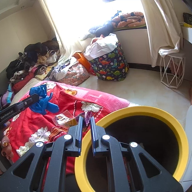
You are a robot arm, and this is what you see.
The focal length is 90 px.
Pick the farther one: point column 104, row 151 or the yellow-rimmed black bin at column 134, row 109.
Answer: The yellow-rimmed black bin at column 134, row 109
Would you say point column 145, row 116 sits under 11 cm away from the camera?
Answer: No
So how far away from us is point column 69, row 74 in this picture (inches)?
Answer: 53.3 in
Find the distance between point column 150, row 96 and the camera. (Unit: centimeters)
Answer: 87.7 cm
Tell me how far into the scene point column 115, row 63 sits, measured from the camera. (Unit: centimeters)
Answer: 107.0 cm
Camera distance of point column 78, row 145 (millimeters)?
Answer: 70 mm
